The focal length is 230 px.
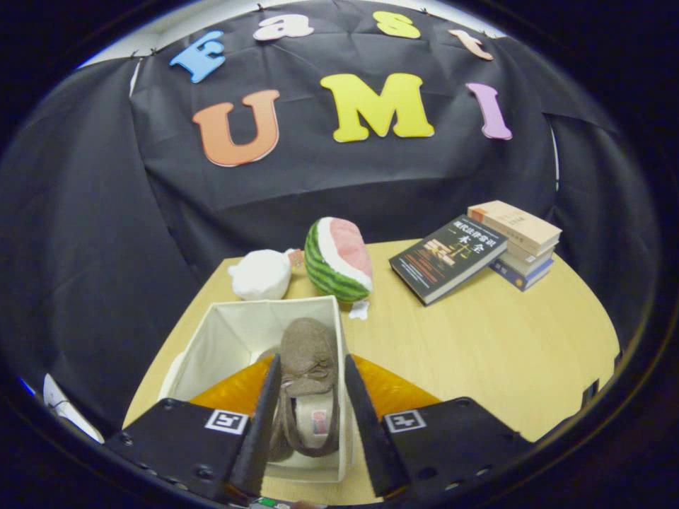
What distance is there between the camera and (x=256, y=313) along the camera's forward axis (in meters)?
0.310

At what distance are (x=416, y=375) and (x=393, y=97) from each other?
90.0 cm

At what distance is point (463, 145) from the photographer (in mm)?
674

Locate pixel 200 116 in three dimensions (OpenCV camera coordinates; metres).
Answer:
(-0.510, -0.613, 0.578)

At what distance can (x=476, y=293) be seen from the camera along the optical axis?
47.1cm

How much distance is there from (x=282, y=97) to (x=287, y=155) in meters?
0.264

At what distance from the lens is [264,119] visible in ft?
2.052

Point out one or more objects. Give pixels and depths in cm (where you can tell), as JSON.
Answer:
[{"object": "brown slip-on shoe", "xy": [307, 353]}, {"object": "watermelon-slice plush", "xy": [340, 258], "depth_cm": 46.4}, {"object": "wooden table", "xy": [484, 346], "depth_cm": 32.9}, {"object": "open white fabric storage box", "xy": [223, 333], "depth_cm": 30.4}, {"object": "white plush", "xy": [261, 274], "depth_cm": 49.3}, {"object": "black book", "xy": [449, 256], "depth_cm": 50.4}]

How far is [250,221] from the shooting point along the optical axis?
2.641ft

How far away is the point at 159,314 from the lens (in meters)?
0.693

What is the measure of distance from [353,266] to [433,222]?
54.1 cm

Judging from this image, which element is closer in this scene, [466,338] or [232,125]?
[466,338]

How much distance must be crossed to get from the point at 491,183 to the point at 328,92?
0.753 meters

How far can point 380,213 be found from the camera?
81.1 cm

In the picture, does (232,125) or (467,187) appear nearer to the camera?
(232,125)

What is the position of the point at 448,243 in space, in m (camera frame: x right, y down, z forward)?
(0.280, -0.033, 0.539)

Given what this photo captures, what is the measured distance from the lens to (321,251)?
48.5 centimetres

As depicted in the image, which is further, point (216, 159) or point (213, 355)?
point (216, 159)
